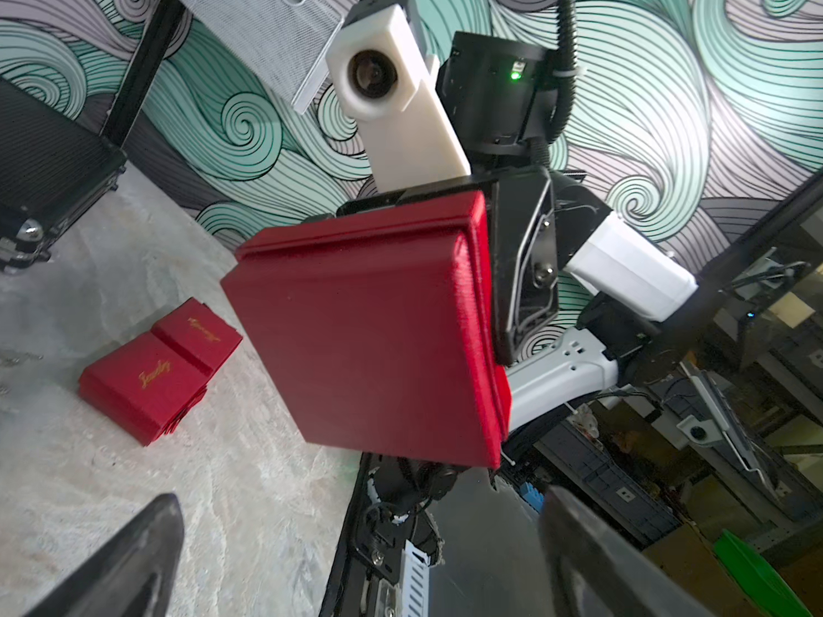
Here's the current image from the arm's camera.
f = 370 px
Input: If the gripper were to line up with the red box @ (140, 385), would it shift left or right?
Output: That's left.
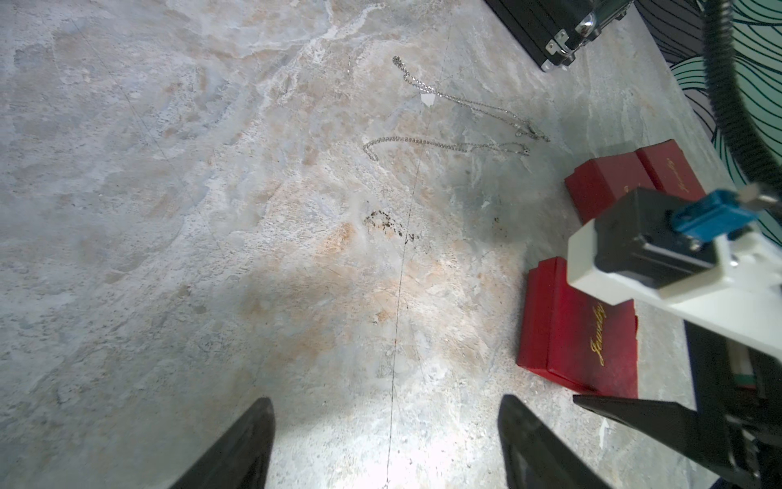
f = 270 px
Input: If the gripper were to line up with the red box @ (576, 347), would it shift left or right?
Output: That's right.
